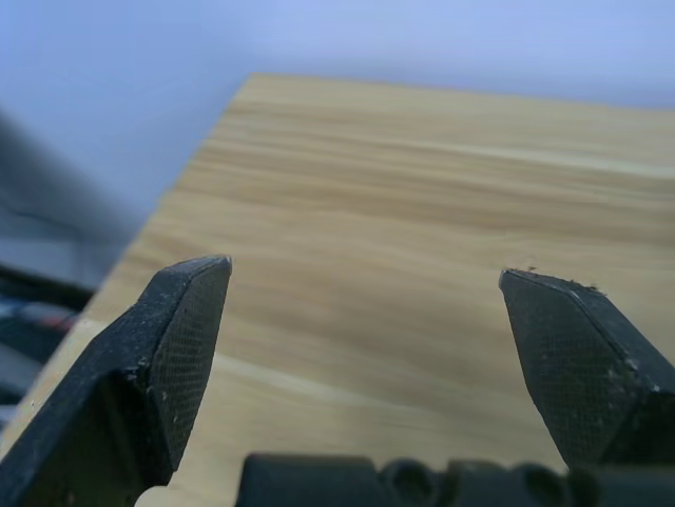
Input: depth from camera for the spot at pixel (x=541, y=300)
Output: approx. 88 mm
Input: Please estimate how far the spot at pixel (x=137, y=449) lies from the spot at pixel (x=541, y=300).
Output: approx. 82 mm
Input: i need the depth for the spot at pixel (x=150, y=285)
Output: approx. 79 mm
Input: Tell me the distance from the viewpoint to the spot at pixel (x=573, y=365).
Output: approx. 75 mm
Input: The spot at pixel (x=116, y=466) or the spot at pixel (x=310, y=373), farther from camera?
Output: the spot at pixel (x=310, y=373)
